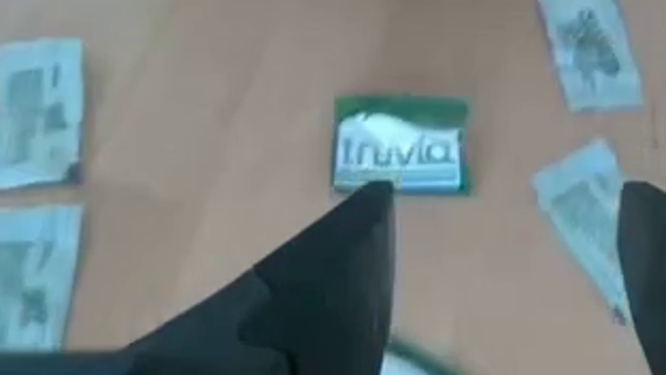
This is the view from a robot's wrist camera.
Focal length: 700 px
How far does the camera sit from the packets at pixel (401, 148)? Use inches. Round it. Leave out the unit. 10
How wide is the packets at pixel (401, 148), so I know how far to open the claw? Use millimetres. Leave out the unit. 49
